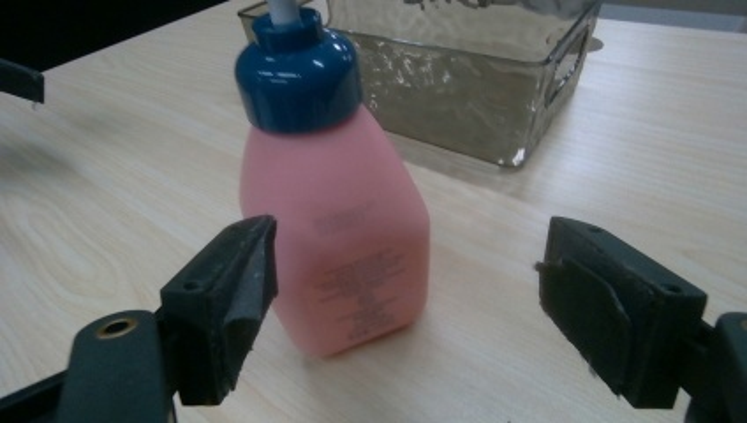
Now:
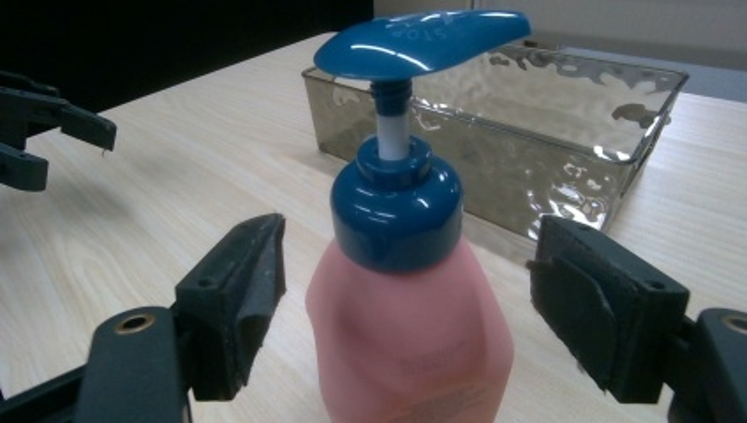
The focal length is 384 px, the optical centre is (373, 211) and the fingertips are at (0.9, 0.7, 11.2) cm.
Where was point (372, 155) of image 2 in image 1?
[267, 23]
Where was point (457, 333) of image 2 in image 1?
[365, 195]
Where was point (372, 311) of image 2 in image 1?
[287, 176]
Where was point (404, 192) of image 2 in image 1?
[299, 54]
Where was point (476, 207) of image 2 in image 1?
[417, 132]
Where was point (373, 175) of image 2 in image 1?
[269, 39]
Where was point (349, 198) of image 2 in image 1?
[253, 67]
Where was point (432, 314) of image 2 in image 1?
[340, 175]
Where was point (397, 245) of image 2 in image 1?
[296, 105]
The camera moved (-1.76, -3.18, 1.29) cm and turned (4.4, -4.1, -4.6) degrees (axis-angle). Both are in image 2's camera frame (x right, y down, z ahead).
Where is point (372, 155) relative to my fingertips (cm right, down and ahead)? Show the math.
In image 1: (267, 23)
Lens distortion: small
Without the rotation = (267, 23) rotated by (-4.4, 4.1, 4.6) degrees = (312, 54)
Disparity in y = 54 - 155 = -101 px
Pixels from centre = 54 - 211 = -157 px
Depth = (focal length × move down - pixels from centre × move ahead) / disparity = (384 × (-3.18) - (-157) × 1.29) / (-101) = (-1221.12 - (-202.53)) / (-101) = -1018.59 / (-101) = 10.1 cm
Right of the camera = (x - centre x) × depth / focal length = (372 - 373) × 10.1 / 384 = 0.0 cm
Down from the camera = (y - centre y) × depth / focal length = (155 - 211) × 10.1 / 384 = -1.5 cm
Offset = (right, down, depth) - fingertips = (0.0, -1.5, 10.1) - (0.9, 0.7, 11.2) = (-0.9, -2.2, -1.1) cm
Between the fingers? no
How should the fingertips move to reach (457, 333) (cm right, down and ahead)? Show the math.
In image 1: (365, 195)
Lens distortion: small
Without the rotation = (365, 195) rotated by (-4.4, 4.1, 4.6) degrees = (393, 225)
Disparity in y = 225 - 333 = -108 px
Pixels from centre = 225 - 211 = 14 px
Depth = (focal length × move down - pixels from centre × move ahead) / disparity = (384 × (-3.18) - 14 × 1.29) / (-108) = (-1221.12 - 18.06) / (-108) = -1239.18 / (-108) = 11.5 cm
Right of the camera = (x - centre x) × depth / focal length = (457 - 373) × 11.5 / 384 = 2.5 cm
Down from the camera = (y - centre y) × depth / focal length = (333 - 211) × 11.5 / 384 = 3.7 cm
Offset = (right, down, depth) - fingertips = (2.5, 3.7, 11.5) - (0.9, 0.7, 11.2) = (1.6, 3.0, 0.3) cm
Between the fingers? no
